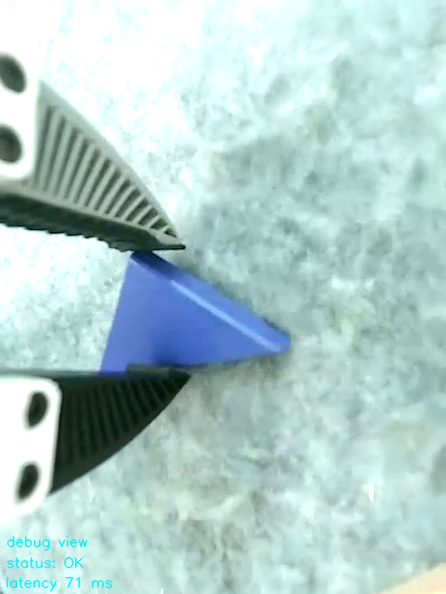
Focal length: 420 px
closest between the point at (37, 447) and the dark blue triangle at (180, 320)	The point at (37, 447).
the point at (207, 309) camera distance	0.101 m.
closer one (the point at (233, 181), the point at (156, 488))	The point at (233, 181).
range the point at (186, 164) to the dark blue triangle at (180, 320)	0.043 m.
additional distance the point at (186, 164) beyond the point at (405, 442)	0.031 m.
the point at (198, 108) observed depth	0.113 m.
